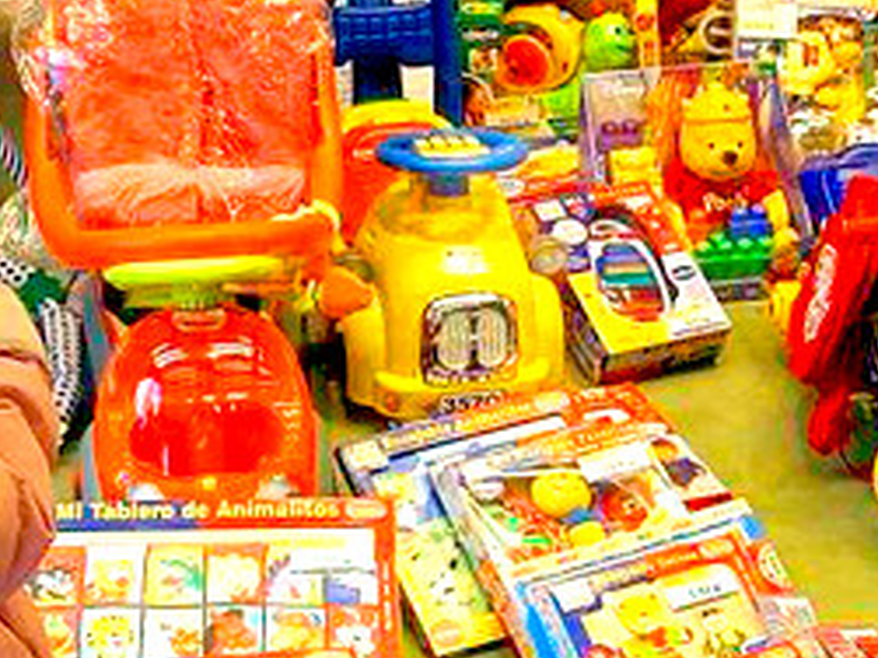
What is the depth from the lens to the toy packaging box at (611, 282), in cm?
303.5
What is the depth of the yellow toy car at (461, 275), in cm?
281.6
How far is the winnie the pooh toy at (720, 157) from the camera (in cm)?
323.2
